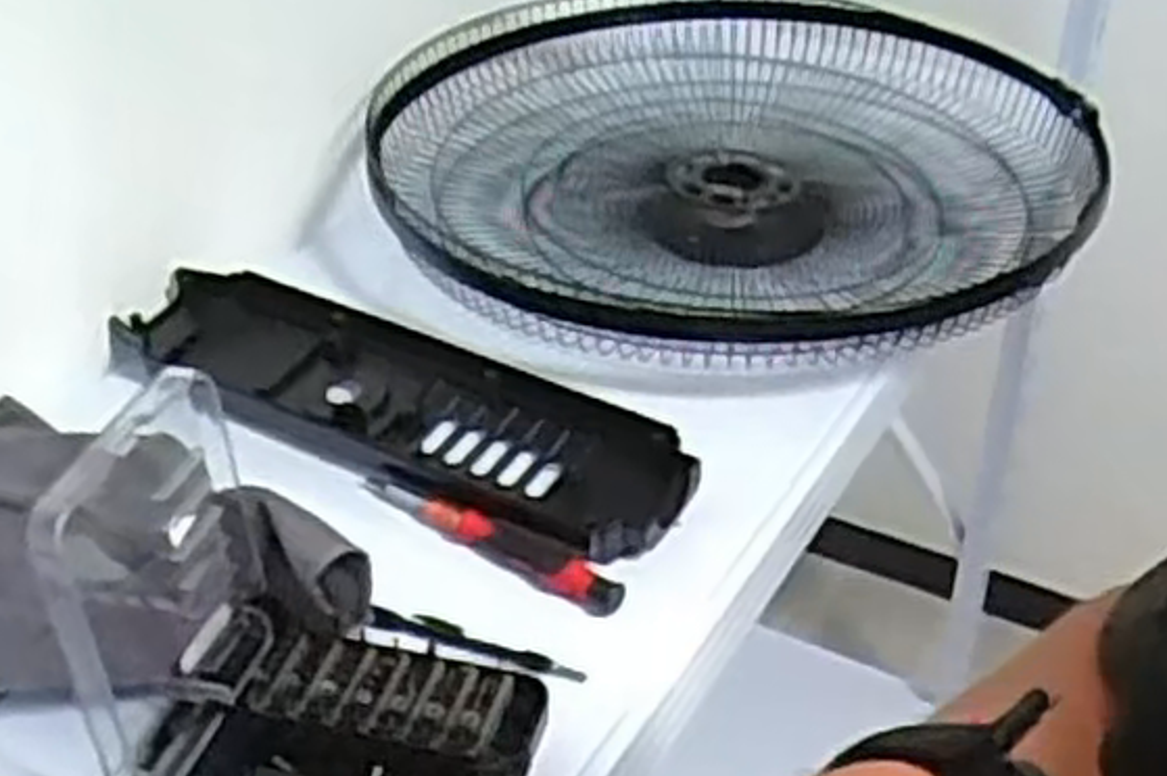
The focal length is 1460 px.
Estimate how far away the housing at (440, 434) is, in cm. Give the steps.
Opposite edges: (132, 316), (677, 520)
Physical size: about 32.5 cm
Apparent size = sqrt((677 - 132)^2 + (520 - 316)^2) = 582 px
Distance from the camera = focal length * physical size / apparent size = 1460 * 32.5 / 582 = 81.5 cm
